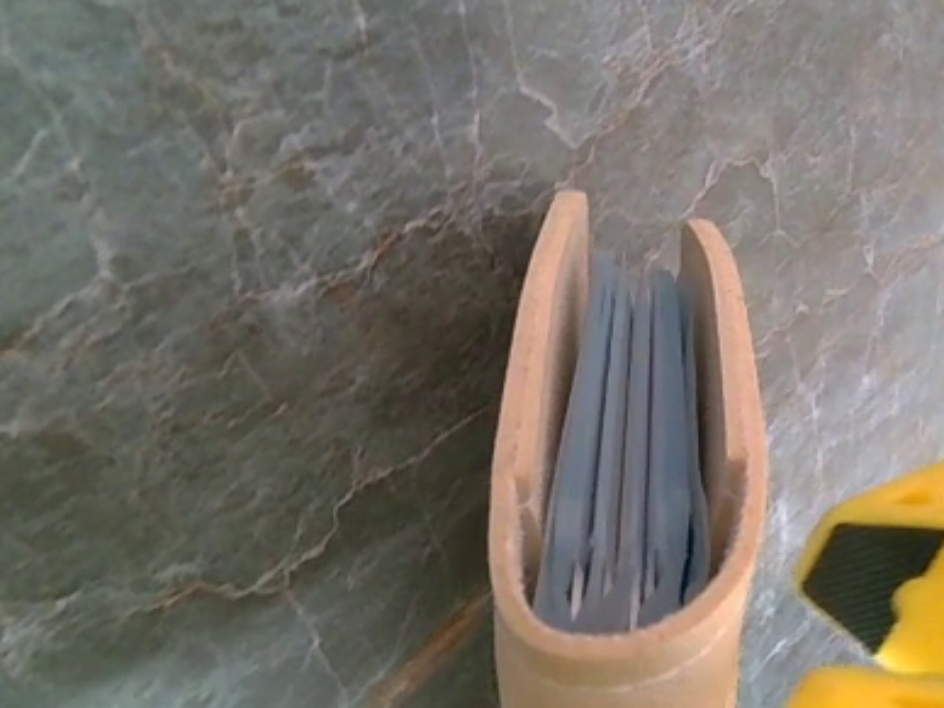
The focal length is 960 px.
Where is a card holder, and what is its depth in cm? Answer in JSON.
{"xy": [619, 662], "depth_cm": 5.8}
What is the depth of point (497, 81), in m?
0.104
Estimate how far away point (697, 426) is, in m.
0.086
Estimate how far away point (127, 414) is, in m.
0.085
